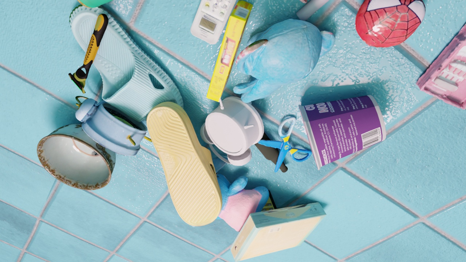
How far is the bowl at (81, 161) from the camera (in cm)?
73.3
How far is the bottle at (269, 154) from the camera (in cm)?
69.4
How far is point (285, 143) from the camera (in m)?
0.665
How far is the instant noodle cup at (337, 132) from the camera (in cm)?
59.5
